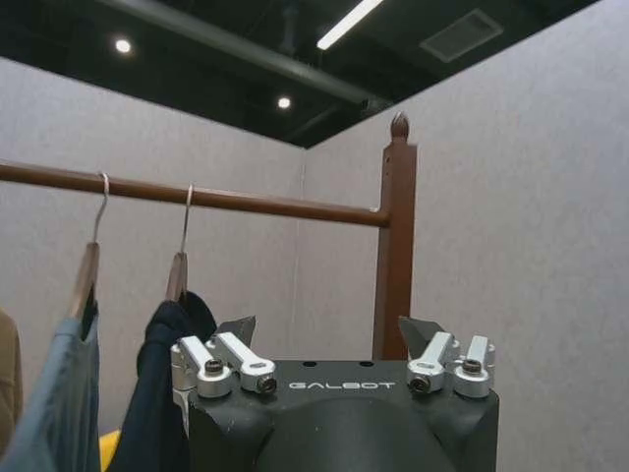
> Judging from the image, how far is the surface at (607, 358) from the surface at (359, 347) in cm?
59.3
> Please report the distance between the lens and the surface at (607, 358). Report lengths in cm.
57.4
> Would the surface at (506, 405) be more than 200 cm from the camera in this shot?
No
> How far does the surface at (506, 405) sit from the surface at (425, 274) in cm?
32.0
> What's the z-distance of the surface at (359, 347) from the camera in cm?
102.1
